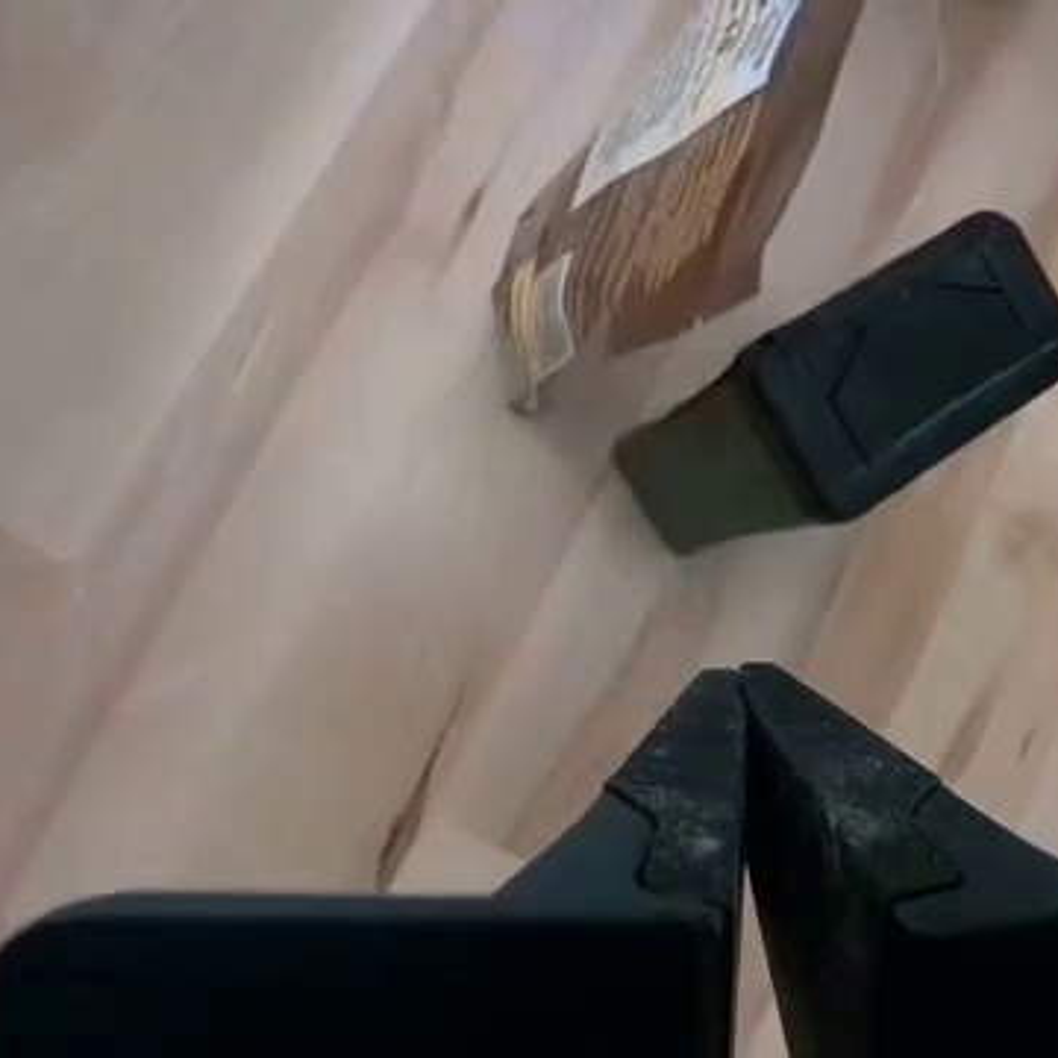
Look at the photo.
> Ignore everything else; how wide is the small dark grey box at pixel <850, 389>, in centimeters? Answer in a sentence.
Side to side, the width of the small dark grey box at pixel <850, 389> is about 3 cm.
> What length does the small dark grey box at pixel <850, 389> have, in centimeters? Answer in a sentence.
The longest measurement of the small dark grey box at pixel <850, 389> is around 10 cm.
> what's the real distance the small dark grey box at pixel <850, 389> to the reddish-brown packet at pixel <677, 163>
(Unit: centimeters) Answer in a sentence.
Taking depth into account, the small dark grey box at pixel <850, 389> and the reddish-brown packet at pixel <677, 163> are 4 cm apart.
